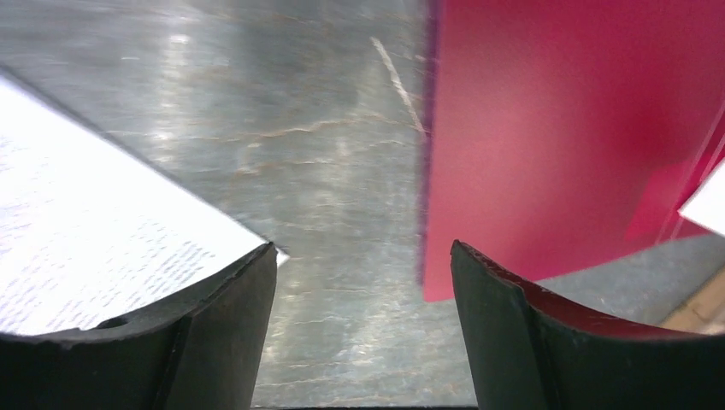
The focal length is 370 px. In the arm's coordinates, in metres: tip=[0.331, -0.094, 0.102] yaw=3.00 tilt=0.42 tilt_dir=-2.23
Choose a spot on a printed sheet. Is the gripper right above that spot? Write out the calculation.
Printed sheet: pixel (85, 222)
Going straight down, the gripper lands at: (333, 165)
Offset right in the picture ≈ -0.142 m
Offset up in the picture ≈ -0.020 m
Picture right, in the arm's axes = (cos(yaw), sin(yaw)) = (cos(3.00), sin(3.00)) = (-0.990, 0.141)
Picture up, in the arm's axes = (-sin(yaw), cos(yaw)) = (-0.141, -0.990)
Move = offset right · picture right + offset up · picture up = -0.142 · (-0.990, 0.141) + (-0.020) · (-0.141, -0.990) = (0.143, 0.000) m
New position = tip + move = (0.331, -0.094) + (0.143, 0.000) = (0.474, -0.094) m
Length of the move = √(0.143² + 0.000²) = 0.143 m
Lined up (within 0.02 m)? 0.143 ≥ 0.02, so no
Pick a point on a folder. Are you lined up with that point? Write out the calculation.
Folder: pixel (556, 128)
Going straight down, the gripper lands at: (333, 165)
Offset right in the picture ≈ 0.152 m
Offset up in the picture ≈ 0.013 m
Picture right, in the arm's axes = (cos(yaw), sin(yaw)) = (cos(3.00), sin(3.00)) = (-0.990, 0.141)
Picture up, in the arm's axes = (-sin(yaw), cos(yaw)) = (-0.141, -0.990)
Move = offset right · picture right + offset up · picture up = 0.152 · (-0.990, 0.141) + 0.013 · (-0.141, -0.990) = (-0.152, 0.009) m
New position = tip + move = (0.331, -0.094) + (-0.152, 0.009) = (0.179, -0.085) m
Length of the move = √((-0.152)² + 0.009²) = 0.152 m
Lined up (within 0.02 m)? 0.152 ≥ 0.02, so no
